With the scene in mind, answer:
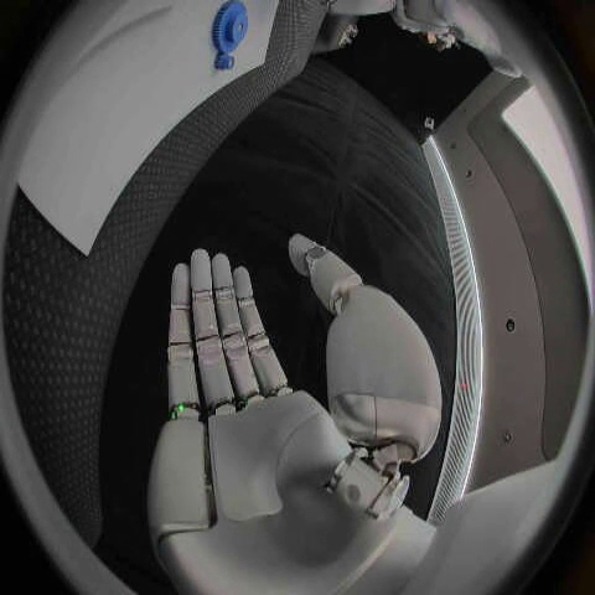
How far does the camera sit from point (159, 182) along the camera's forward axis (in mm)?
150

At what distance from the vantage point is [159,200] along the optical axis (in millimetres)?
164

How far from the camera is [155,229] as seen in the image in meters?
0.181

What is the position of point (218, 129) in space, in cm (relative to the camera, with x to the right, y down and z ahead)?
(-12.9, -23.4, 21.7)

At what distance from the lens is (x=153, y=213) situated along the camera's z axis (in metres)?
0.163

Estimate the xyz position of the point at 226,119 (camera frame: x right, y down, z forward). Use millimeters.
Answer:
(-119, -255, 219)

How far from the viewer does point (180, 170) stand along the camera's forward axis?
0.180m

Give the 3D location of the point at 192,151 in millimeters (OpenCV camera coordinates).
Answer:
(-149, -174, 186)

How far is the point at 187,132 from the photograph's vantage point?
0.152 m

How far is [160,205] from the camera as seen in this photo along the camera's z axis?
0.170 meters

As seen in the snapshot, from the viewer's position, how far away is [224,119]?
21.7 cm

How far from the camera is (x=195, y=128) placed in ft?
0.531
